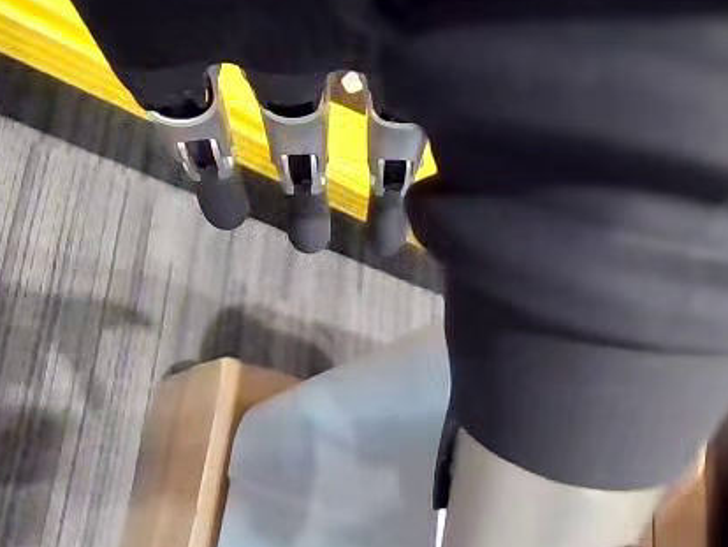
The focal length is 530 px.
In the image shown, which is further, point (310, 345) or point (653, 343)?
point (310, 345)

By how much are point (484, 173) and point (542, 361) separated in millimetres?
25

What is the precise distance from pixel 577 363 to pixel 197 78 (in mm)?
89

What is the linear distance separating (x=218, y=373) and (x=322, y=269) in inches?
10.10

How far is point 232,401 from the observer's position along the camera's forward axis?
0.524 metres

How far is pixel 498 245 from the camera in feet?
0.208

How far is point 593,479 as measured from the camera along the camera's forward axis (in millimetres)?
66

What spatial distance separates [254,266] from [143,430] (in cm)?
23.5

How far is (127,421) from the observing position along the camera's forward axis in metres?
0.570

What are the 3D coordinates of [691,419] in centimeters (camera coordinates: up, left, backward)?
(-1.9, -4.2, -6.4)

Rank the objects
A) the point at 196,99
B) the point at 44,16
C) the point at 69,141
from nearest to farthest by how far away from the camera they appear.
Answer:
the point at 196,99 → the point at 44,16 → the point at 69,141

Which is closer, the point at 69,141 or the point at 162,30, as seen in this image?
the point at 162,30

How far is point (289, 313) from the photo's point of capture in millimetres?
713

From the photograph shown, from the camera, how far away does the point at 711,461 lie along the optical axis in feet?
0.574

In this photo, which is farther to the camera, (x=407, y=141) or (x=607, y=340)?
(x=407, y=141)

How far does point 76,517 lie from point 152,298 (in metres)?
0.232

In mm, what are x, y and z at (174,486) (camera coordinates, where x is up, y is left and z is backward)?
(-227, 201, -571)

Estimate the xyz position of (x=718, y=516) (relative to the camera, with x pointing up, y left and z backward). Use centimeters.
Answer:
(-8.5, -12.5, -17.2)

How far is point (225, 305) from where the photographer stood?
0.668 meters

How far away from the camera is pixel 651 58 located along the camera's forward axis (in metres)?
0.049

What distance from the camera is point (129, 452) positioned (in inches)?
22.16

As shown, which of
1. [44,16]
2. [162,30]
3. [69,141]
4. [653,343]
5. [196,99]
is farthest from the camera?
[69,141]
